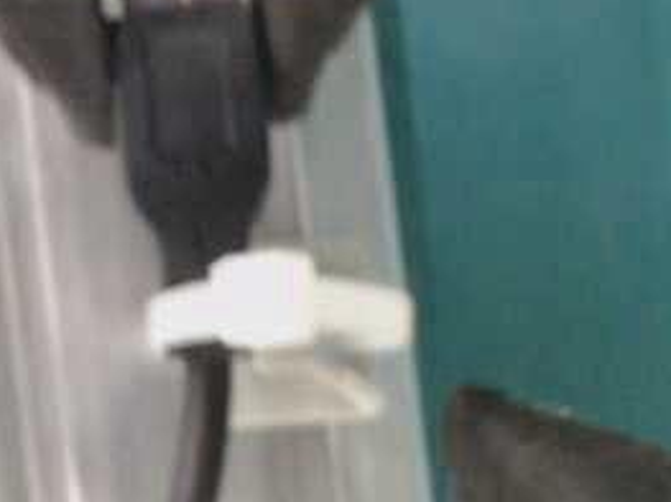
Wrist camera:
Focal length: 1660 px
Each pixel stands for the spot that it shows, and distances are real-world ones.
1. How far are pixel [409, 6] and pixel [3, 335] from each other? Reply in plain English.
Roughly 71 mm in a straight line.
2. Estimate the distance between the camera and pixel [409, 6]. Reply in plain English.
I'd estimate 221 mm.
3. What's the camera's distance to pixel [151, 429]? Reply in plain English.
The depth is 195 mm.
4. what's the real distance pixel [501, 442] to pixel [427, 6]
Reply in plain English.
Somewhere around 95 mm.
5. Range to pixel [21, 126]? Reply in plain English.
Roughly 190 mm from the viewpoint.
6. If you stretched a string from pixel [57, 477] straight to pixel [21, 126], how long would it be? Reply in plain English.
They're about 41 mm apart.
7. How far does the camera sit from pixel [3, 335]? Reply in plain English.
Around 188 mm.
